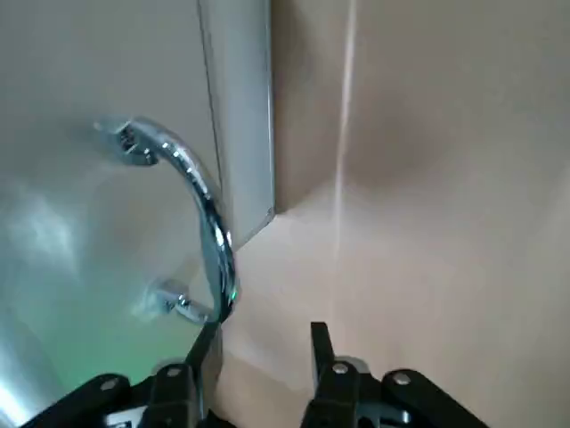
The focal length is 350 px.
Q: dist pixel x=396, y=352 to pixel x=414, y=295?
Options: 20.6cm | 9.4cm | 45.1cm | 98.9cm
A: 9.4cm
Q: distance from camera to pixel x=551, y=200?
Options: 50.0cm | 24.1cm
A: 24.1cm
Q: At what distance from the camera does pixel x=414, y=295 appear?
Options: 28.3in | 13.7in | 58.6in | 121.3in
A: 13.7in
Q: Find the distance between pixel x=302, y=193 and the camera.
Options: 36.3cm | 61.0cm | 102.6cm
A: 36.3cm
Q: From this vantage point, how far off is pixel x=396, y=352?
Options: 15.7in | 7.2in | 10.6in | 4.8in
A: 15.7in
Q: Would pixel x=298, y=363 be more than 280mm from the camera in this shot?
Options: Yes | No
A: Yes
